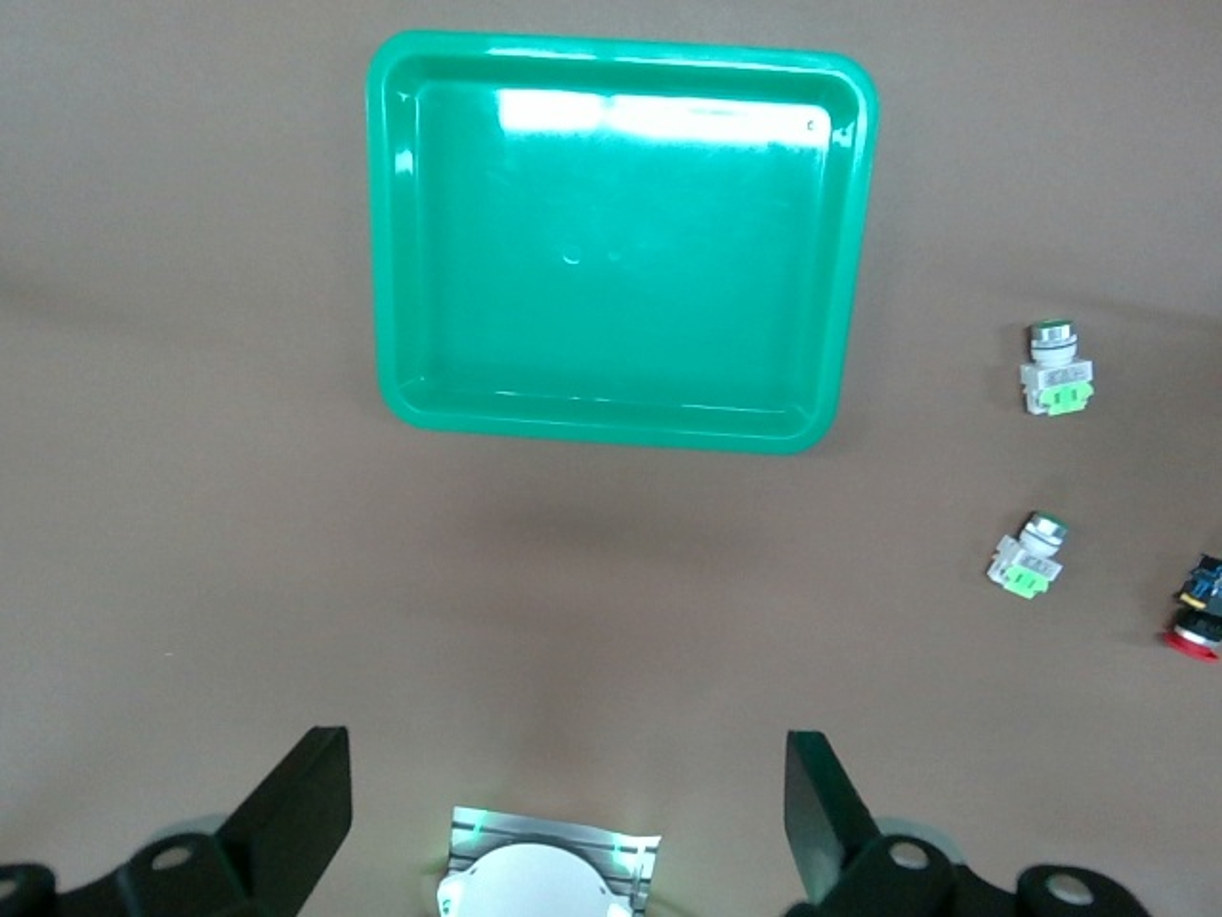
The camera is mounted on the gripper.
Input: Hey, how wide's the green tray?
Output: 329 millimetres
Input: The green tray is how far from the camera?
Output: 549 millimetres
